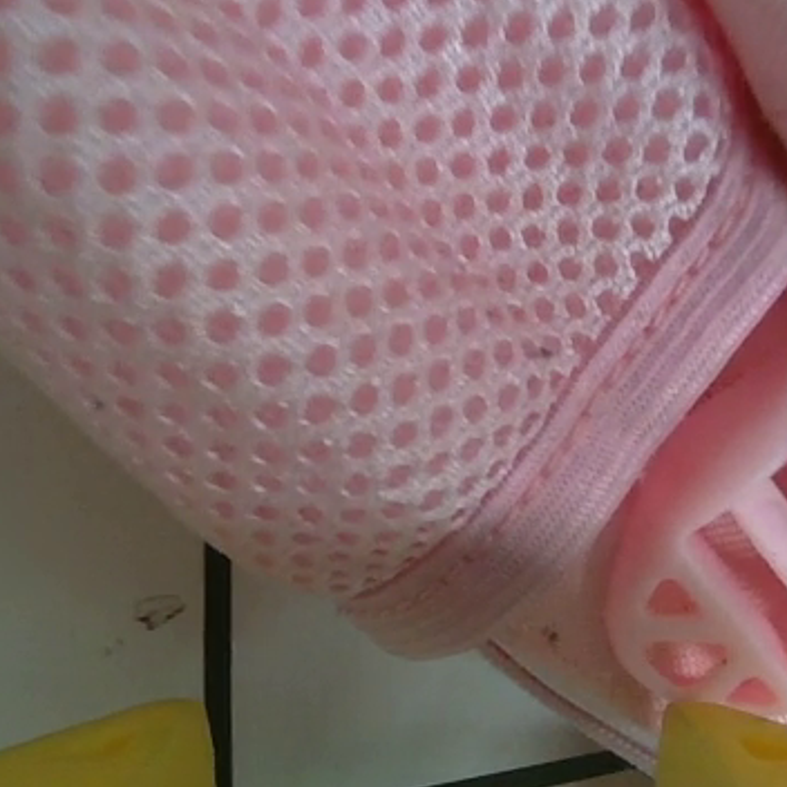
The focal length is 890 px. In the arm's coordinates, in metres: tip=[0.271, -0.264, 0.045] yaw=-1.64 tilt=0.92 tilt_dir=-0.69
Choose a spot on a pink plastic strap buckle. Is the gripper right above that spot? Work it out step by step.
Pink plastic strap buckle: pixel (763, 573)
Spot straight below the gripper: (282, 719)
Offset right in the image ≈ 0.018 m
Offset up in the image ≈ 0.017 m
Image right, in the arm's axes = (cos(yaw), sin(yaw)) = (cos(-1.64), sin(-1.64)) = (-0.069, -0.998)
Image up, in the arm's axes = (-sin(yaw), cos(yaw)) = (0.998, -0.069)
Move = offset right · image right + offset up · image up = 0.018 · (-0.069, -0.998) + 0.017 · (0.998, -0.069) = (0.016, -0.019) m
Goal = tip + move = (0.271, -0.264) + (0.016, -0.019) = (0.287, -0.283) m
Length of the move = √(0.016² + (-0.019)²) = 0.025 m
Lined up (within 0.02 m)? 0.025 ≥ 0.02, so no
